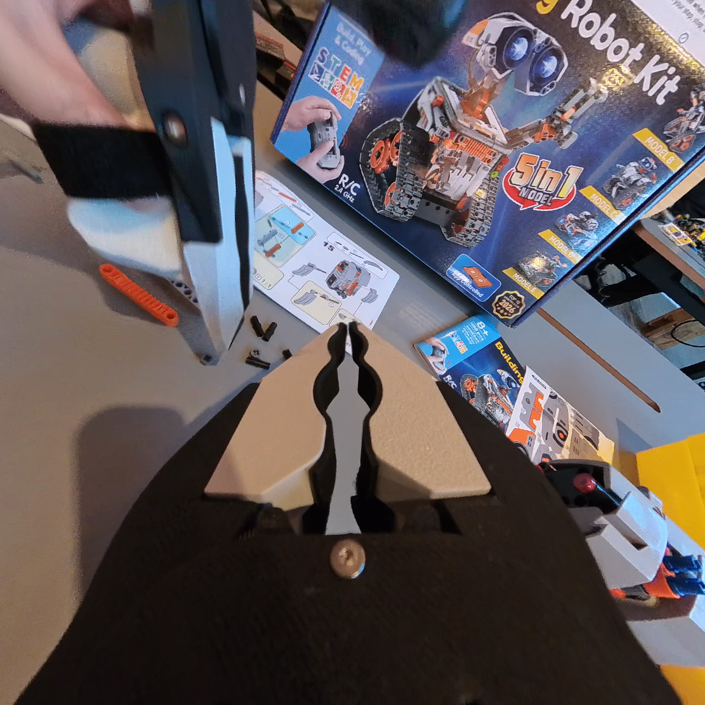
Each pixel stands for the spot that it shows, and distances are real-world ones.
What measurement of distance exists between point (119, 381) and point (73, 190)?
4.17 inches

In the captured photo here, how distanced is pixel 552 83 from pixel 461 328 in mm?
208

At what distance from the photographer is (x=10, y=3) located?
8.1cm

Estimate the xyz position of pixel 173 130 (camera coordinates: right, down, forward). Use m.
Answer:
(-0.054, -0.067, 0.090)

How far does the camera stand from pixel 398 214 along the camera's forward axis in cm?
29.9

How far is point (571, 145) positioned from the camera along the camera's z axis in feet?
0.806

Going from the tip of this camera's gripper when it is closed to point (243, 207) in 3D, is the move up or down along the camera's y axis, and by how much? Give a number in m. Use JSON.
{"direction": "up", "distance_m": 0.061}

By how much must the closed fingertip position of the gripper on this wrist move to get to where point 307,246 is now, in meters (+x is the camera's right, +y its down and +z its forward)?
(-0.041, -0.088, 0.128)

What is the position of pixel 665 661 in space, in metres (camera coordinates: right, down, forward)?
(0.129, 0.128, 0.122)

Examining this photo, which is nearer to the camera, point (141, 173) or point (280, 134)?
point (141, 173)

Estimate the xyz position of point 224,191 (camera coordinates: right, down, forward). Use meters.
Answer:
(-0.049, -0.063, 0.115)

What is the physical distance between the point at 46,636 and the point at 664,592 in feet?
0.783

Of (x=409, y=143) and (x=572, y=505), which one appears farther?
(x=409, y=143)

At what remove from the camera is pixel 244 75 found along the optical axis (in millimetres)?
124

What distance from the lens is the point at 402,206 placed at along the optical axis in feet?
0.967

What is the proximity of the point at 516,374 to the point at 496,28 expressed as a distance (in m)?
0.297

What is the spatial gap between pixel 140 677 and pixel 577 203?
0.362 metres

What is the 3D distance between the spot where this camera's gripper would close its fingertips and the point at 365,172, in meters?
0.213

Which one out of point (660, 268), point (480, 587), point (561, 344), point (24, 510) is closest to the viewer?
point (480, 587)

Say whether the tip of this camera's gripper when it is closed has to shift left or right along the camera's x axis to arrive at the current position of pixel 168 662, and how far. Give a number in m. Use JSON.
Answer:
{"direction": "left", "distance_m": 0.023}

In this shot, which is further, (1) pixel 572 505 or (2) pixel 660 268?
(2) pixel 660 268

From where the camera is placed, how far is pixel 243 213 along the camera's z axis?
0.504ft

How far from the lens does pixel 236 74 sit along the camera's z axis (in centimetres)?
11.2

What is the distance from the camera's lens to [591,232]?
0.879ft

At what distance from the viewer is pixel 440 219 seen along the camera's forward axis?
29.1 centimetres

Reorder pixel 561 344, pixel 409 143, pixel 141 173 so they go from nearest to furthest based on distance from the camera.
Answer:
pixel 141 173
pixel 409 143
pixel 561 344

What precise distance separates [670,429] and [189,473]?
23.44 inches
